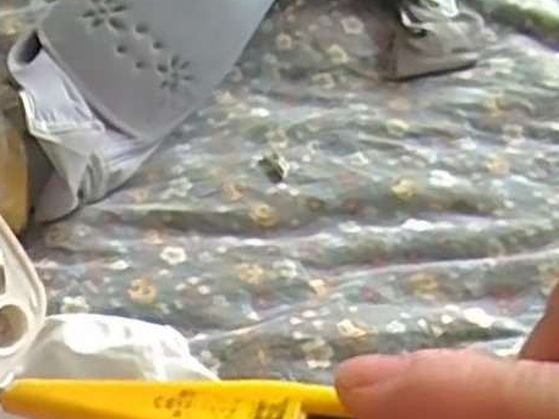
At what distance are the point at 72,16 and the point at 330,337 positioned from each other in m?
0.20

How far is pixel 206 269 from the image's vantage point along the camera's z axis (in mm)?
425

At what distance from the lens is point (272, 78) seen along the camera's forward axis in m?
0.54

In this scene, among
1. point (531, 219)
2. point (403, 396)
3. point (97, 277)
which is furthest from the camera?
point (531, 219)

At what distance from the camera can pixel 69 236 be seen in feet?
1.44

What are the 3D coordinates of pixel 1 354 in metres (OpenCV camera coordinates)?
(-0.056, 0.029, 0.185)

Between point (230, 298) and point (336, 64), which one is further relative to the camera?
point (336, 64)

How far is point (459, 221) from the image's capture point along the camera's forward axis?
0.46 m

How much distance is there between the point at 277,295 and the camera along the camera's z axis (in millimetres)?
422

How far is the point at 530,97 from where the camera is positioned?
51.8 cm

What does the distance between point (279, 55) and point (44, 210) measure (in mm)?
171

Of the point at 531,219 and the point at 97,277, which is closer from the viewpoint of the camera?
the point at 97,277

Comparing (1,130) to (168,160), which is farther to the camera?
(168,160)

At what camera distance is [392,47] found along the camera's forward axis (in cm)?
54.4

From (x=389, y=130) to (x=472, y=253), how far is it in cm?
8.4

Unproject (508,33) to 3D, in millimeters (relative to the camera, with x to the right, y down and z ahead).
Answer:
(129, -100, 565)

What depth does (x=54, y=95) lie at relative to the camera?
0.43 metres

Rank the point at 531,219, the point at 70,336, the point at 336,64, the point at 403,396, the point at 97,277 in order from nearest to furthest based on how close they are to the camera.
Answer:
the point at 403,396 → the point at 70,336 → the point at 97,277 → the point at 531,219 → the point at 336,64

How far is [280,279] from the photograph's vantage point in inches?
16.81

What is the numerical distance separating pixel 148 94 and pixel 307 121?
0.08 m

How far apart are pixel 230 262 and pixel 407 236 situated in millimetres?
87

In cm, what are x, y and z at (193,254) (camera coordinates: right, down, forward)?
(-3.9, 2.1, 43.2)

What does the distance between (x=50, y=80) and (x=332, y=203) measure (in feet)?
0.48
